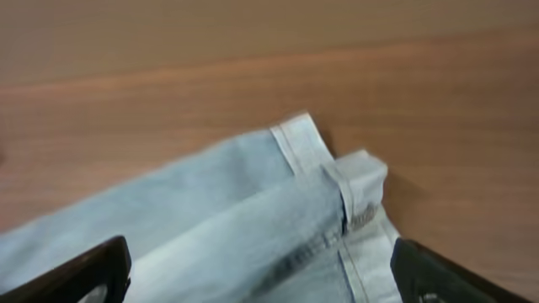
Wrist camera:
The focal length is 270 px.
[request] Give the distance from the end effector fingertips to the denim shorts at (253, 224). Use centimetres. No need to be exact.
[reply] 10 cm.
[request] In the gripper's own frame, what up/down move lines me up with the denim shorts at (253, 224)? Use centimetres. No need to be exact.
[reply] Down: 6 cm.
